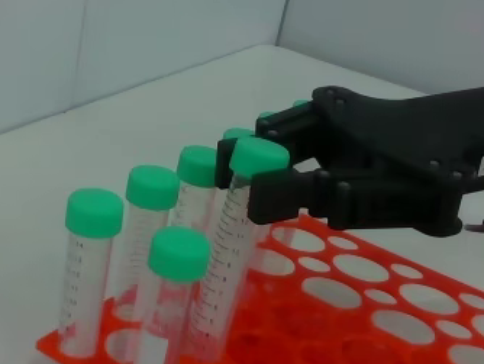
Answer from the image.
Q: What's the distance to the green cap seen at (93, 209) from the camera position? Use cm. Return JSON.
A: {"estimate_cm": 30.5}
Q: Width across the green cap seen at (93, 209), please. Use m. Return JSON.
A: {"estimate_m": 0.019}
